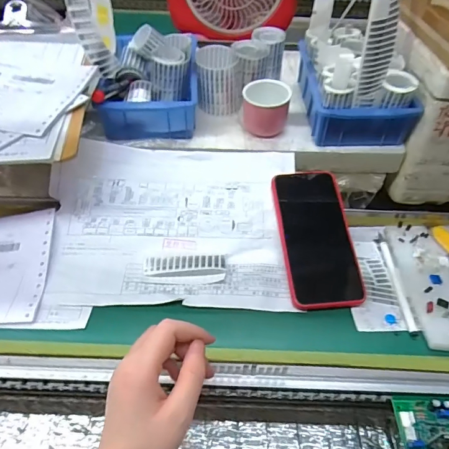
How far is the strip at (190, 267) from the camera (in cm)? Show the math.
Opposite edges: (143, 269), (226, 269)
Real span across the view ~ 8.9 cm
Span in pixels = 226 - 143 = 83 px
Focal length ~ 390 px
Distance from the camera = focal length * real span / span in pixels = 390 * 8.9 / 83 = 41.8 cm
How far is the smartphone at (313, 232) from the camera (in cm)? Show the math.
Opposite edges: (306, 172), (330, 309)
Real span across the view ~ 15.3 cm
Span in pixels = sqrt((330 - 306)**2 + (309 - 172)**2) = 139 px
Distance from the camera = focal length * real span / span in pixels = 390 * 15.3 / 139 = 42.9 cm
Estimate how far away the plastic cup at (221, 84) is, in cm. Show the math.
Opposite edges: (216, 44), (222, 116)
Real span across the view ~ 10.3 cm
Span in pixels = sqrt((222 - 216)**2 + (116 - 44)**2) = 72 px
Distance from the camera = focal length * real span / span in pixels = 390 * 10.3 / 72 = 55.8 cm
